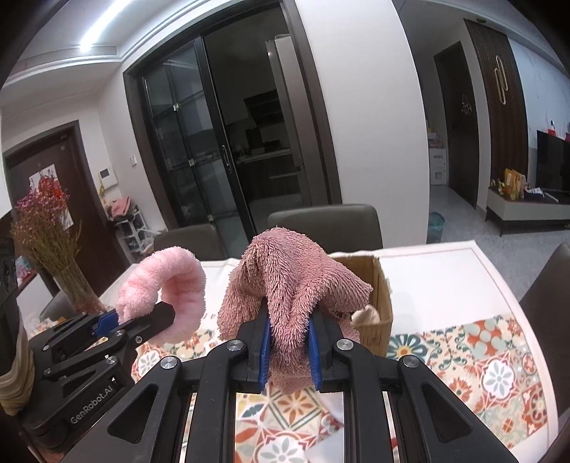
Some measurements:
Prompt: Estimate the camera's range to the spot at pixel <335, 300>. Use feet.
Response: 0.4 ft.

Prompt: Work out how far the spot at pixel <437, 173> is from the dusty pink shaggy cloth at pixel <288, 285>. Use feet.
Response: 12.0 ft.

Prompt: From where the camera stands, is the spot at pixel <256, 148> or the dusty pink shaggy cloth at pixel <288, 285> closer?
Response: The dusty pink shaggy cloth at pixel <288, 285>.

